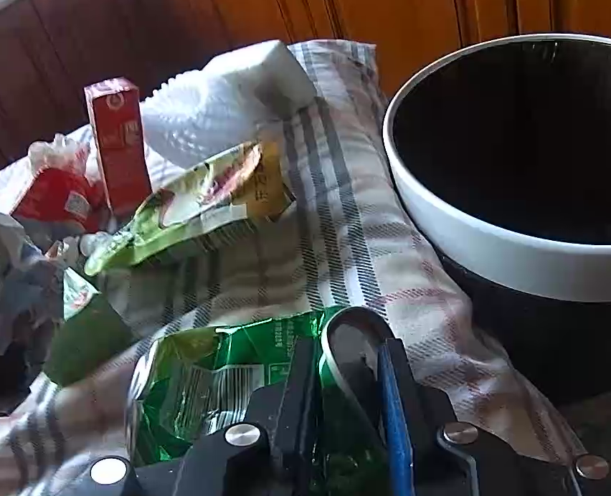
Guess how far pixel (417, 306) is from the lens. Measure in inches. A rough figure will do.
6in
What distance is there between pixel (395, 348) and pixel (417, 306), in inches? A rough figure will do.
2in
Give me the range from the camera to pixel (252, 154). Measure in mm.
215mm
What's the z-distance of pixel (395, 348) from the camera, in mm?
111mm
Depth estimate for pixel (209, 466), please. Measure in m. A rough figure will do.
0.07m
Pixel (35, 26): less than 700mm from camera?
no
